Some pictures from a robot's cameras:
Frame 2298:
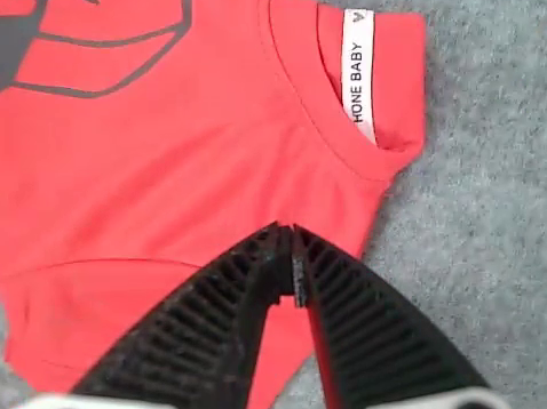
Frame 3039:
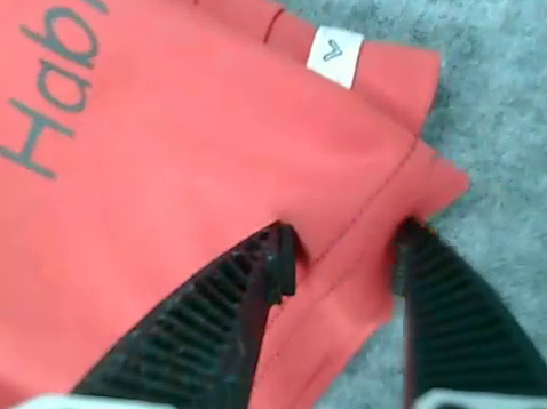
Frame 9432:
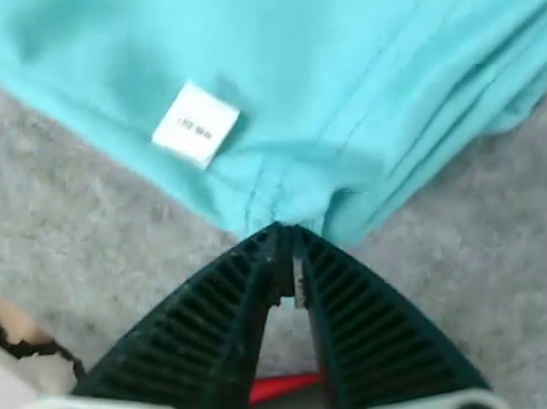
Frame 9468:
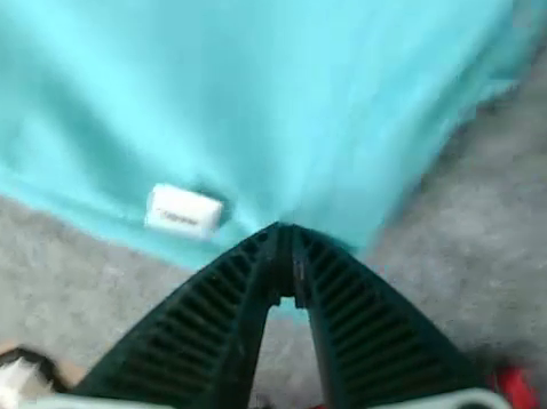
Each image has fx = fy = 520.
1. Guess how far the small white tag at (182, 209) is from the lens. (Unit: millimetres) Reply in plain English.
From where the picture was taken, the small white tag at (182, 209) is about 162 mm away.
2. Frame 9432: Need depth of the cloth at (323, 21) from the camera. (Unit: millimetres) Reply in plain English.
The range from the camera to the cloth at (323, 21) is 133 mm.
